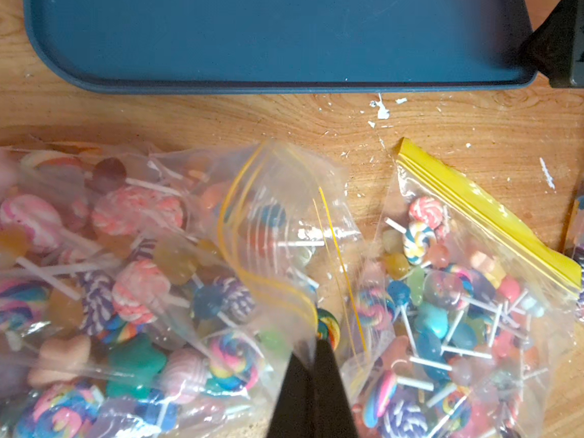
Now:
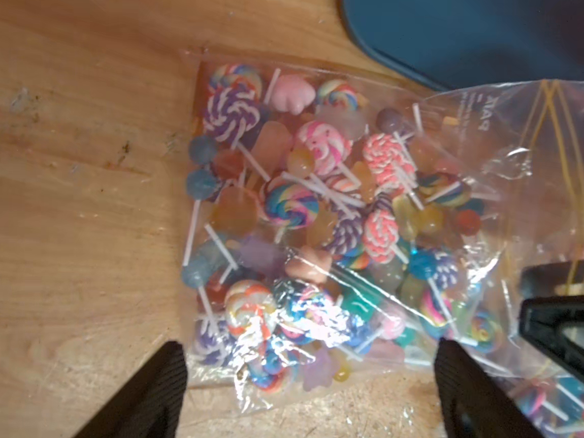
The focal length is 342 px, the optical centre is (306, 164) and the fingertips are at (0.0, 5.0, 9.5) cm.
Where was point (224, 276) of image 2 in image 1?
out of view
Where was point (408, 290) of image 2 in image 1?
[202, 333]
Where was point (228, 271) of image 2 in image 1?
out of view
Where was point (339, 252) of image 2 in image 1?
[96, 329]
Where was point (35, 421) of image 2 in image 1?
out of view
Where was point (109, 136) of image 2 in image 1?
out of view
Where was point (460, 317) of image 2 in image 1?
[278, 343]
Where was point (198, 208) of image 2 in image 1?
out of view
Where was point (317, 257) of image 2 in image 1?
[61, 351]
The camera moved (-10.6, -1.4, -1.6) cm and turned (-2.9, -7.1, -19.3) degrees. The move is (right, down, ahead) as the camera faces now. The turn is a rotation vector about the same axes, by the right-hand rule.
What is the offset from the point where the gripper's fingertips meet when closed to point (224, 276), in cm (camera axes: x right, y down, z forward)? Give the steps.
Same point in image 1: out of view, so can't triangulate
Depth by eye ≈ 16.6 cm
Right of the camera ≈ -4.0 cm
Down from the camera ≈ 5.1 cm
Offset = (right, down, depth) - fingertips = (-4.0, 5.1, 16.6) - (0.0, 5.0, 9.5) = (-4.0, 0.1, 7.1) cm
Between the fingers? no
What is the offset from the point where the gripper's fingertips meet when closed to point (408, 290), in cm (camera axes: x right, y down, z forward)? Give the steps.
Same point in image 1: (202, 333)
Lens distortion: small
Without the rotation = (202, 333) rotated by (2.9, 7.1, 19.3) degrees = (204, 272)
Shift in x = 204 - 408 = -204 px
Pixels from centre = 204 - 306 = -102 px
Depth = (focal length × move right - pixels from centre × move ahead) / shift = (342 × (-10.6) - (-102) × (-1.6)) / (-204) = (-3625.2 - 163.2) / (-204) = -3788.4 / (-204) = 18.6 cm
Right of the camera ≈ 5.5 cm
Down from the camera ≈ 6.4 cm
Offset = (right, down, depth) - fingertips = (5.5, 6.4, 18.6) - (0.0, 5.0, 9.5) = (5.5, 1.4, 9.1) cm
Between the fingers? no
